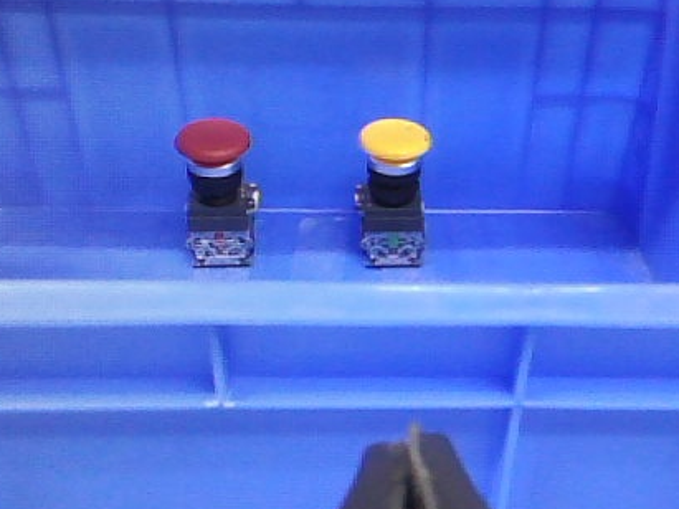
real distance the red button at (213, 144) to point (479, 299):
263 mm
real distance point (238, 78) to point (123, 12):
63 mm
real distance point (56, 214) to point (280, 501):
323 mm
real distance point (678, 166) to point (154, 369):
304 mm
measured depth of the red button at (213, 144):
401 mm
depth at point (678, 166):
389 mm
